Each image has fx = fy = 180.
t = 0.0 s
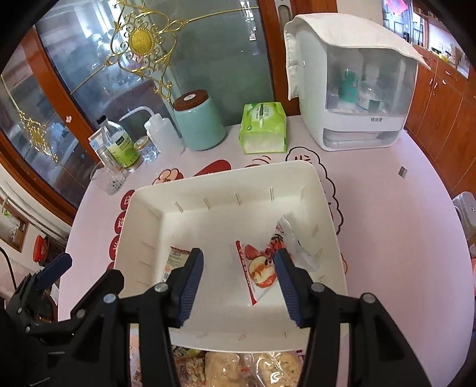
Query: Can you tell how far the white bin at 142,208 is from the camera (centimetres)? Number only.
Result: 31
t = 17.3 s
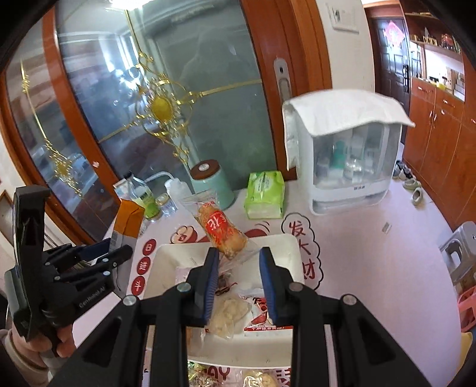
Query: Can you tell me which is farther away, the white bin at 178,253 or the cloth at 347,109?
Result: white bin
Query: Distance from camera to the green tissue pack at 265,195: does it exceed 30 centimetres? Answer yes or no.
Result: Yes
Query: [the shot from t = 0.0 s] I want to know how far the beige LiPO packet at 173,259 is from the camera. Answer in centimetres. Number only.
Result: 29
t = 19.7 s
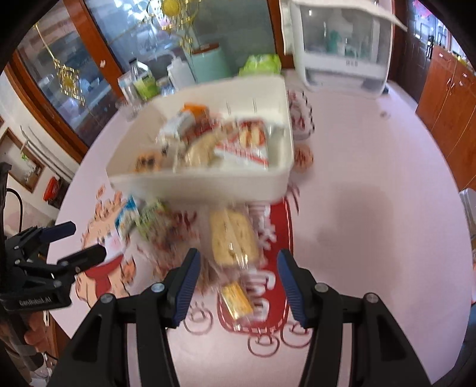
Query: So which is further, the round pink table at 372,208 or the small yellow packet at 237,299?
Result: round pink table
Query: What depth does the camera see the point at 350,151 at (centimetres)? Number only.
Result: 28
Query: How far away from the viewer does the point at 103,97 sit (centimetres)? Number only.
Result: 110
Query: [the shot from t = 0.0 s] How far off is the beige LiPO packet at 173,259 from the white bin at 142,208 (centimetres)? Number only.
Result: 11
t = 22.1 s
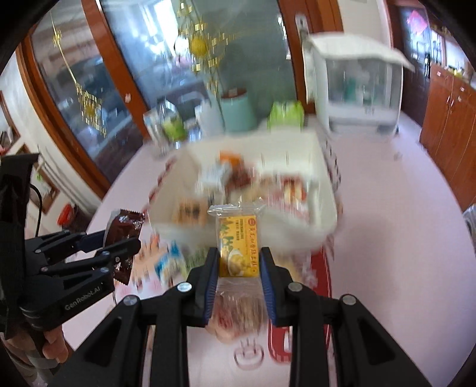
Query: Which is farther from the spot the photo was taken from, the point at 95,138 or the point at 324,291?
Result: point at 95,138
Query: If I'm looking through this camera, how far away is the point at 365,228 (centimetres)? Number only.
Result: 28
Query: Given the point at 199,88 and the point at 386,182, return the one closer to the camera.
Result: point at 386,182
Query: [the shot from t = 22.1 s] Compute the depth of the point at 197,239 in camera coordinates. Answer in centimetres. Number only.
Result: 30
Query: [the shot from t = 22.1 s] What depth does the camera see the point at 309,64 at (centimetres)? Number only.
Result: 39
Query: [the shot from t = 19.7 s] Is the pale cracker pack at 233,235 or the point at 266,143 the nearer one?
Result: pale cracker pack at 233,235
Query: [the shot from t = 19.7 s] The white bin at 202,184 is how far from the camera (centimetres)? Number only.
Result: 23
